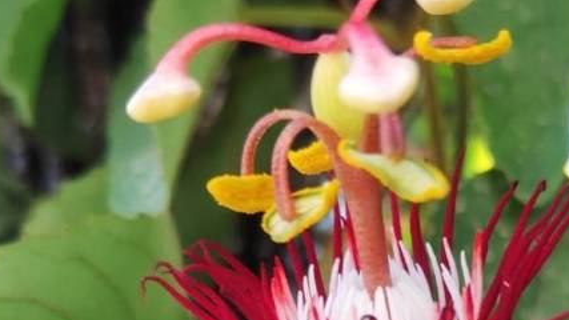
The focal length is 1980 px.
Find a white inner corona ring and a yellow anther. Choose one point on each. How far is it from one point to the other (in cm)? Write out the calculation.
White inner corona ring: pixel (391, 315), depth ~ 19.1 cm
Yellow anther: pixel (399, 174), depth ~ 18.1 cm
Gap across the image ~ 1.2 cm
Depth gap = 19.1 - 18.1 = 1.0 cm
Straight-line distance = sqrt(gap across the image**2 + depth gap**2) = sqrt(1.2**2 + 1.0**2) = 1.6 cm
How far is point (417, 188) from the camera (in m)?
0.180
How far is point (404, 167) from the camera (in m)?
0.182
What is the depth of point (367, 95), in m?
0.173
